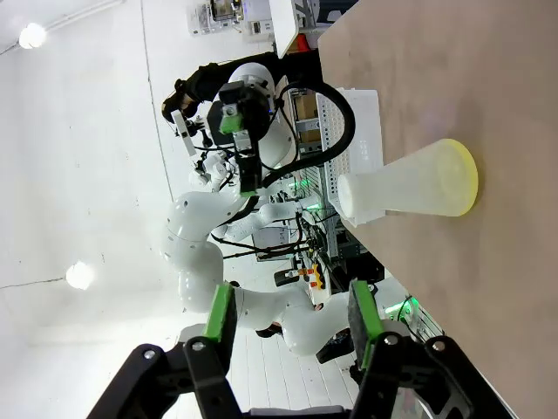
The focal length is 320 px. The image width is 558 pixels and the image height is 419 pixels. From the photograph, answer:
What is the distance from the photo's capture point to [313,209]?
2.02 meters

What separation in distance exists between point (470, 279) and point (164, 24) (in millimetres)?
4241

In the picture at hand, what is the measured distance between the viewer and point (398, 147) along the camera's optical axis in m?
0.55

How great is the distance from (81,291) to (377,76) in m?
5.22

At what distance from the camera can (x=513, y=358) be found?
0.29 meters

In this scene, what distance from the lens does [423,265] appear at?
52.5 cm

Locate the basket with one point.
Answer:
(357,131)

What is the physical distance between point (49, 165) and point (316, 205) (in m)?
3.85

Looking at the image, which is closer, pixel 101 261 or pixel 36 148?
pixel 36 148

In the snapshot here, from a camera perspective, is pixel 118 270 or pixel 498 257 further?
pixel 118 270

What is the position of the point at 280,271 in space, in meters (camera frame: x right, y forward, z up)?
(-0.014, 4.544, -0.828)

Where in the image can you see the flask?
[410, 187]

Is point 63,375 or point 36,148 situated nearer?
point 63,375

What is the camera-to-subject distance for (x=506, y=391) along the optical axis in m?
0.29

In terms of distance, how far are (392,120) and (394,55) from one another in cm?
12.3

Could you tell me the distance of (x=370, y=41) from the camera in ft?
1.75

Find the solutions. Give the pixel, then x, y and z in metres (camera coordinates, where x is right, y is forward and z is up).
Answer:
(464, 179), at (0.237, 0.359, 0.045)

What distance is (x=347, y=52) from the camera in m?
0.66

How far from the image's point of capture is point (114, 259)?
4.21m

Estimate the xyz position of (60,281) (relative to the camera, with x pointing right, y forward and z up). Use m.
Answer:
(-3.530, 4.089, -1.075)
